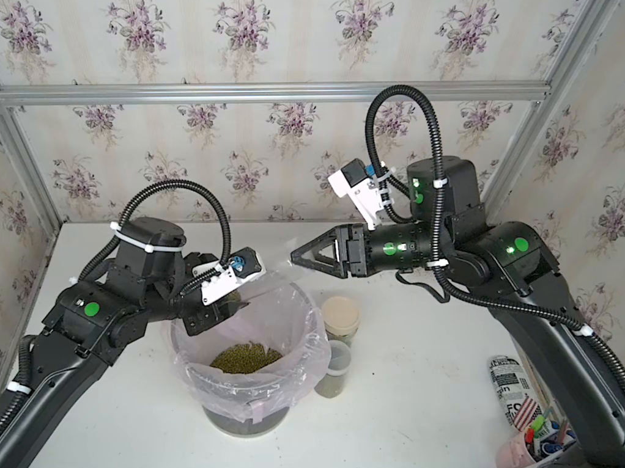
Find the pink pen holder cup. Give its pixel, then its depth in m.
(515, 451), 0.762 m
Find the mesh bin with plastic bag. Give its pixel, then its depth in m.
(247, 372), 0.661 m
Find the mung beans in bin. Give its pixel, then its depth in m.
(243, 358), 0.933 m
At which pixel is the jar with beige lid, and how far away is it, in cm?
(342, 321), 85.6 cm
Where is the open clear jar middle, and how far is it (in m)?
(332, 385), 0.921 m
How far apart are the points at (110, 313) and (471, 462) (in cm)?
74.2
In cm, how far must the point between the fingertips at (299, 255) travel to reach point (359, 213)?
10.6
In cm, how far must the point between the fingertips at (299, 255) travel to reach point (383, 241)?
12.2
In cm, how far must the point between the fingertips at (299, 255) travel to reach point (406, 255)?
14.4
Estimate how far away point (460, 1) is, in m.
0.871
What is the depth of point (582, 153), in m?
0.920
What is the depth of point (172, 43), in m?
0.918
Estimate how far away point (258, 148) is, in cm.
111.2
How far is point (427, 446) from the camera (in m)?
0.849
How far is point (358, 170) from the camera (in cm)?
56.0
